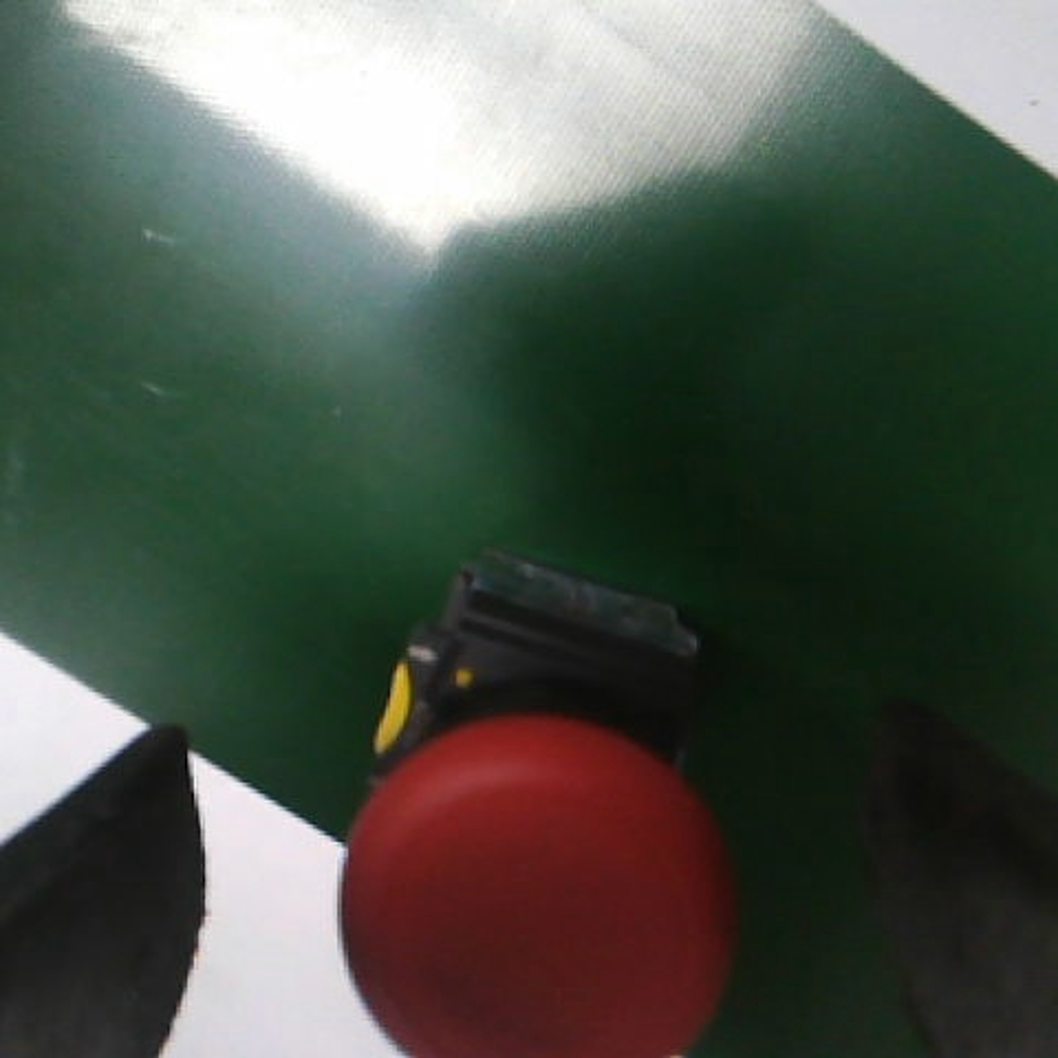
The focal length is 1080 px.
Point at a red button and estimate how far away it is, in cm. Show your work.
Pixel: (541, 891)
Edges: (342, 887), (732, 887)
Size in pixels = 732 − 342 = 390 px
True size ≈ 3.6 cm
Distance from the camera = focal length × true size / size in pixels = 1080 × 3.6 / 390 = 10.0 cm
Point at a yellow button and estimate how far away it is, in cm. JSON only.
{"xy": [400, 704], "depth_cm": 12.6}
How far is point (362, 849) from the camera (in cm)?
10.0
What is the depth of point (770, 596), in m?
0.17
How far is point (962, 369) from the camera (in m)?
0.16
